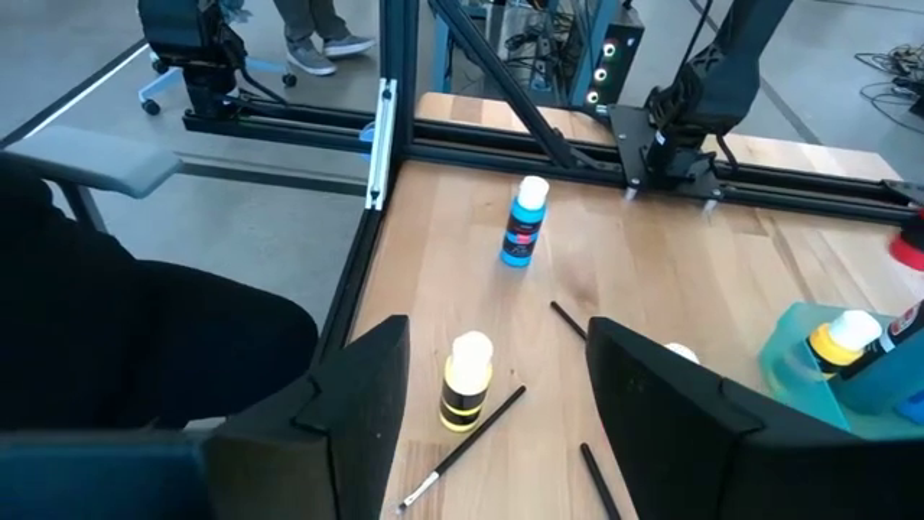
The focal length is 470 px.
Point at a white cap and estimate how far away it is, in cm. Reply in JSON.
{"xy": [855, 330], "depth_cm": 36.2}
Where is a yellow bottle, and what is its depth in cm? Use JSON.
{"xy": [467, 373], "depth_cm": 31.4}
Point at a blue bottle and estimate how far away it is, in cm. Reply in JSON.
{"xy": [527, 210], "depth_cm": 45.2}
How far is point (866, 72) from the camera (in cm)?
320.0
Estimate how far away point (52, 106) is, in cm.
210.1
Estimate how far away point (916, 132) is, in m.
2.650
